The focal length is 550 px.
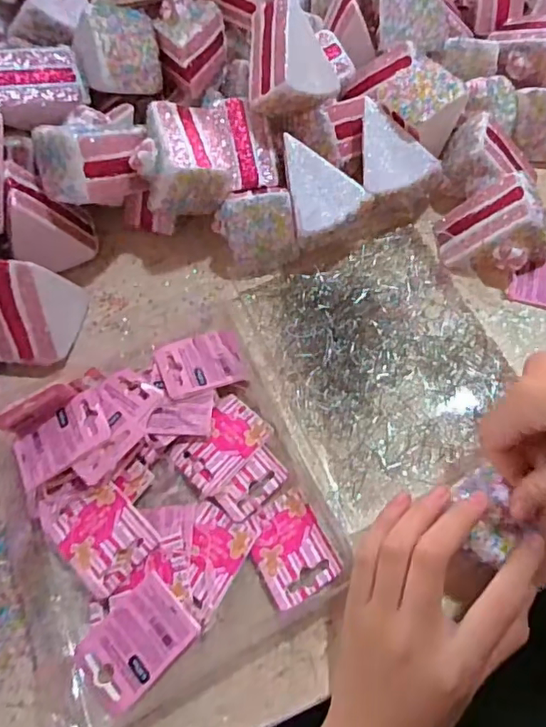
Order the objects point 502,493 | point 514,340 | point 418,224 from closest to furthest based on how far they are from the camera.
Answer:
point 502,493, point 514,340, point 418,224

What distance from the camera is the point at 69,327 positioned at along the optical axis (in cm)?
43.9

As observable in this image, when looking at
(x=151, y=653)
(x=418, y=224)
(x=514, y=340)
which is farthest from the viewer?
(x=418, y=224)

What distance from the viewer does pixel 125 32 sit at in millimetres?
416

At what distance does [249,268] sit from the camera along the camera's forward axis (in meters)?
0.437

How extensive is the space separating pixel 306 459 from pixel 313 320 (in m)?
0.105

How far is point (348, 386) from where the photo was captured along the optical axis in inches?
15.88

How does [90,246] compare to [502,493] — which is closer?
[502,493]

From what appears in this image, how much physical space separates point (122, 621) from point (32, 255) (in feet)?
0.836

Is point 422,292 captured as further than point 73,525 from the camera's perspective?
Yes

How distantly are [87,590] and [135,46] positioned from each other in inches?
15.23

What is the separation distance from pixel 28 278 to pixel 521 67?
18.53 inches

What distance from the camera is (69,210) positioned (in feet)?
1.456

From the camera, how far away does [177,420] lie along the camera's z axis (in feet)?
1.268

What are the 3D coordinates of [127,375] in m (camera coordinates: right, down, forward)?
(-0.098, 0.004, 0.409)

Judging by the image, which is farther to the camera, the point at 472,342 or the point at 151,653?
the point at 472,342

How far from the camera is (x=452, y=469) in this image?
0.370 metres

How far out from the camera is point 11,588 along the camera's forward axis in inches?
15.16

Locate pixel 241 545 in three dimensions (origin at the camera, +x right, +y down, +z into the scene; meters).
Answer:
(-0.016, 0.109, 0.368)

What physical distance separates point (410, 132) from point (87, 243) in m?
0.279

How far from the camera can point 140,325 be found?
1.472 feet

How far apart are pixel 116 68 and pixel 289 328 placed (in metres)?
0.244

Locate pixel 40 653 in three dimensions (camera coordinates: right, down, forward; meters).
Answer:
(-0.130, 0.164, 0.372)
